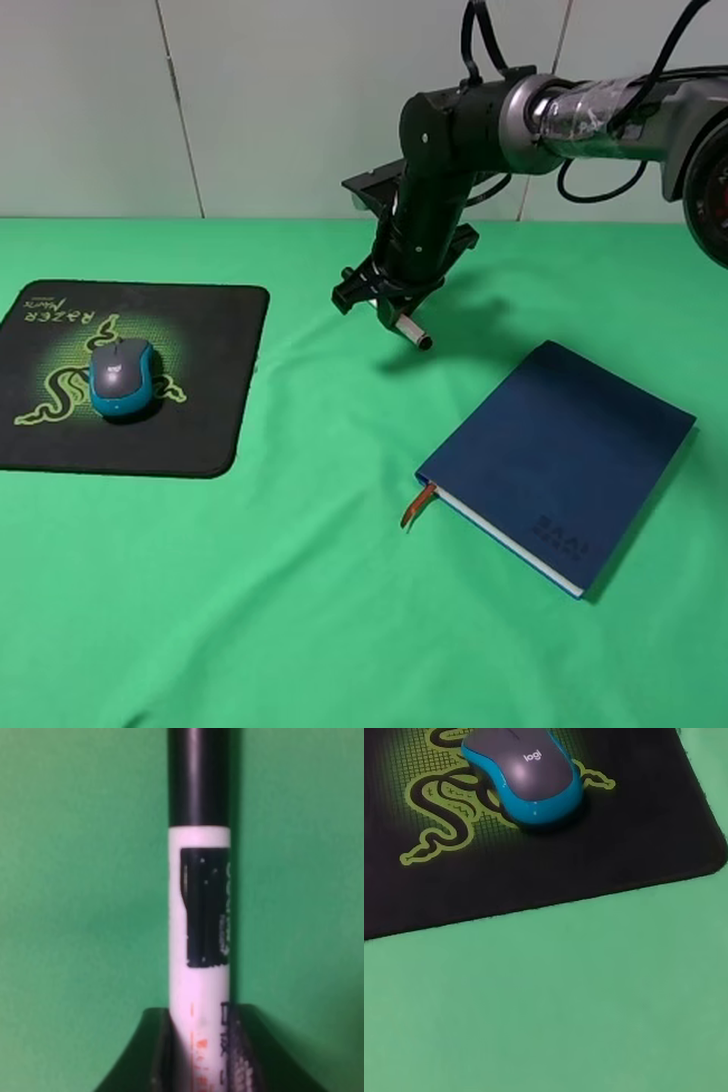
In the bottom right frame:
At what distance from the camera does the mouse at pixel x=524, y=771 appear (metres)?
0.414
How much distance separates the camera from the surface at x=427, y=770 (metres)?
0.459
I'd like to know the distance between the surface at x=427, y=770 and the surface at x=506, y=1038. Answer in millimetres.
199
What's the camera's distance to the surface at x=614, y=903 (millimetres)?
409
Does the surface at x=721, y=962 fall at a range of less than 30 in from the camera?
Yes
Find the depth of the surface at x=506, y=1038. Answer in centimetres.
36.5
